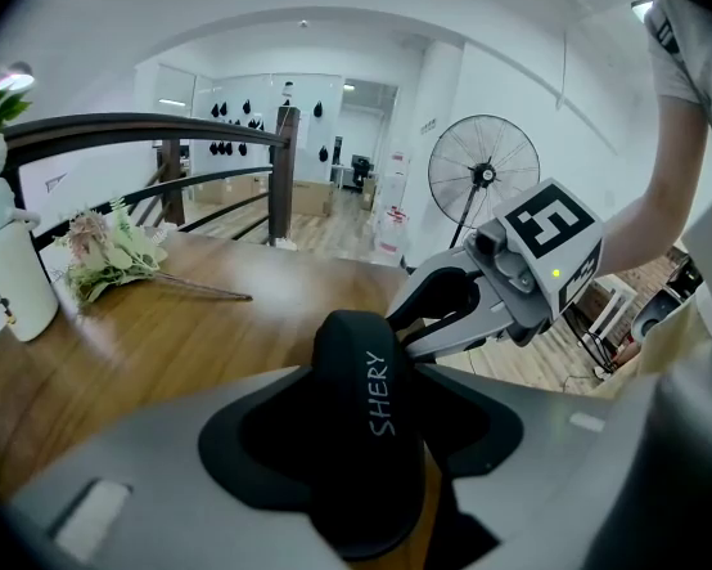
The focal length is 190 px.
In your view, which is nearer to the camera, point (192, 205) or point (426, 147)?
point (426, 147)

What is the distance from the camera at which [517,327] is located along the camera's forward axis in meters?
0.118

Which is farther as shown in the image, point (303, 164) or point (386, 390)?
point (303, 164)

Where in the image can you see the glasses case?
(361,394)

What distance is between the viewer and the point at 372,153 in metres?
5.224

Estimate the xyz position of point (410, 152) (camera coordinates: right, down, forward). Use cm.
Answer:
(69.7, -169.3, 210.5)

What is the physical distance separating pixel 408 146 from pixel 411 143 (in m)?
0.109

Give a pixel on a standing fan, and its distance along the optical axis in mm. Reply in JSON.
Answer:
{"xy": [483, 175], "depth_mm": 1030}

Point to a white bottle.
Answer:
(5, 288)

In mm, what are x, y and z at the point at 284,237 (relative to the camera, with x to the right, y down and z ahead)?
(-666, -439, 1707)

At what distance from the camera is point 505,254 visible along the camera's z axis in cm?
13.1

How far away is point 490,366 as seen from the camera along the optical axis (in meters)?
1.041

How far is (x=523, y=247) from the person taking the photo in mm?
111

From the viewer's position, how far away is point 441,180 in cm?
119.9

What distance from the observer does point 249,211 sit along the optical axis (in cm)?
272.3

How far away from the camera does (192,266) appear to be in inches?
9.20

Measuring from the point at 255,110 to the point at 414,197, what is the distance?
3139 millimetres

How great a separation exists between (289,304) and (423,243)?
170.7 cm

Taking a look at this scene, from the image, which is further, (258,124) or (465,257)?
(258,124)

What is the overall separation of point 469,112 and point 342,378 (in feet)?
5.942
